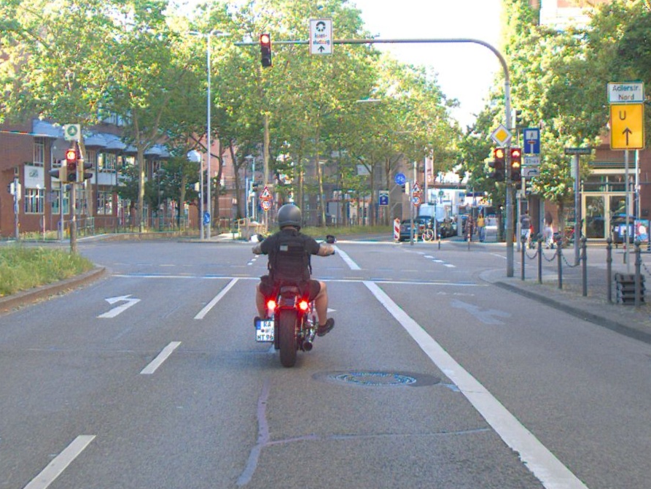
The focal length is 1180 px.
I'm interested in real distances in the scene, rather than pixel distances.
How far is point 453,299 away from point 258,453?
14.2m

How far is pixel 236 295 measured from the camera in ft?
71.7

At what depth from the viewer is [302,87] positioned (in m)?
71.9

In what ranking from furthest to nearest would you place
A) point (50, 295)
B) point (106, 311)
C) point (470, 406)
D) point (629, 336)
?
1. point (50, 295)
2. point (106, 311)
3. point (629, 336)
4. point (470, 406)

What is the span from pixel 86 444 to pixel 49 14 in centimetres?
6439

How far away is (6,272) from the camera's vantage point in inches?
796

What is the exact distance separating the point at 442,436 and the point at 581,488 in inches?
64.9

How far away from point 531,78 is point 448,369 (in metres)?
48.9

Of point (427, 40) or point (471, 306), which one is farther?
point (427, 40)

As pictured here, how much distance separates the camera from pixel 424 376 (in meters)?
11.4

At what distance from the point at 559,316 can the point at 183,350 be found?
24.5 ft

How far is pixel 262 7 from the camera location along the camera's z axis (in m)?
71.0

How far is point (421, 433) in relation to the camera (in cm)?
853

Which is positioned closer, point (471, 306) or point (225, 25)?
point (471, 306)

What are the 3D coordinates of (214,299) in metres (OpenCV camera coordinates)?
(-1.96, 0.92, 20.83)

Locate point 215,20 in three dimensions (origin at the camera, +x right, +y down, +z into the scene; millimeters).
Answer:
(-6526, -12583, 69394)

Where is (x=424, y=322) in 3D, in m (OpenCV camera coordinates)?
(1.43, 1.07, 17.04)

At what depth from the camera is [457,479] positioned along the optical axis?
23.0 ft

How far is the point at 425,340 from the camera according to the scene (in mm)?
14560

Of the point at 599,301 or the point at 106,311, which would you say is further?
the point at 599,301

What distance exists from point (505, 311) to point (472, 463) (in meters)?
11.9

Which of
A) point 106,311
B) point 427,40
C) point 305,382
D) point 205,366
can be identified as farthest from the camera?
point 427,40

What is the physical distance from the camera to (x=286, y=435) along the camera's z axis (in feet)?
27.4
